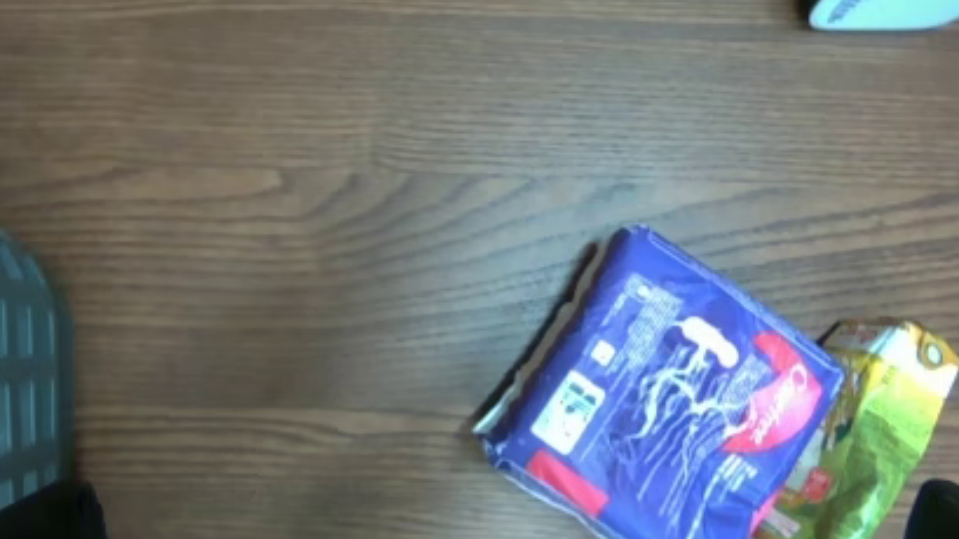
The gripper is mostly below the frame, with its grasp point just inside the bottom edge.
gripper advance to level with the purple packet at (x=657, y=413) ... 202 millimeters
the purple packet at (x=657, y=413) offset left or right of the fingertips ... 74 millimeters to the right
